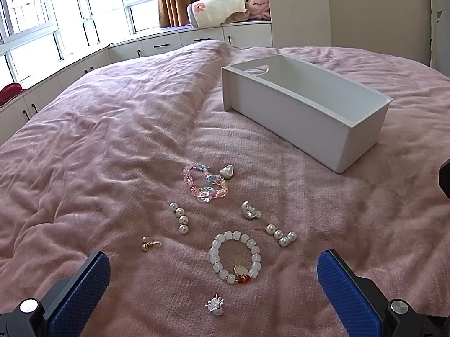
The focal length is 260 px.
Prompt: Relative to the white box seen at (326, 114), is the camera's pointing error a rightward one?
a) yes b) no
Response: b)

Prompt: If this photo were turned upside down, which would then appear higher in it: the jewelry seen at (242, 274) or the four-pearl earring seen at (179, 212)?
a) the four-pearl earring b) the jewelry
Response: b)

